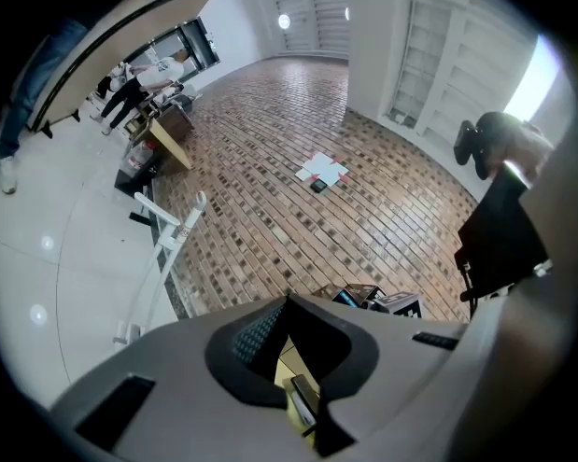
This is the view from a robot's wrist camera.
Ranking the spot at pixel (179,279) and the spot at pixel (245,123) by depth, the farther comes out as the spot at pixel (245,123).
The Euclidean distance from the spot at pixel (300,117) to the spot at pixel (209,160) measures 103.0 centimeters.
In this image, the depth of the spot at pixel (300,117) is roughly 119.9 centimeters.
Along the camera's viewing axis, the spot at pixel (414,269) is 63.5 centimeters out.
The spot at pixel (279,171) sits 99.8 centimeters from the camera.
